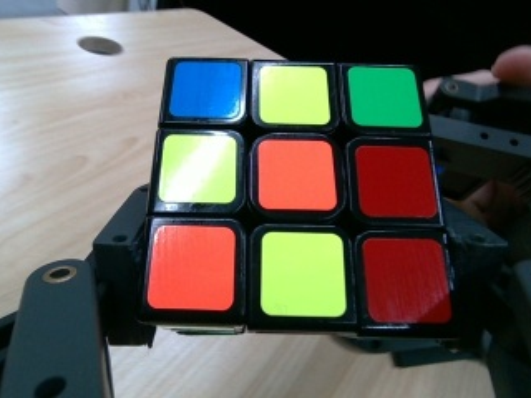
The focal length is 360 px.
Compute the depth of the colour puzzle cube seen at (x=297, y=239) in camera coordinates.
That's 7.4 centimetres.
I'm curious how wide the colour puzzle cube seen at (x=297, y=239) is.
About 6.3 centimetres.
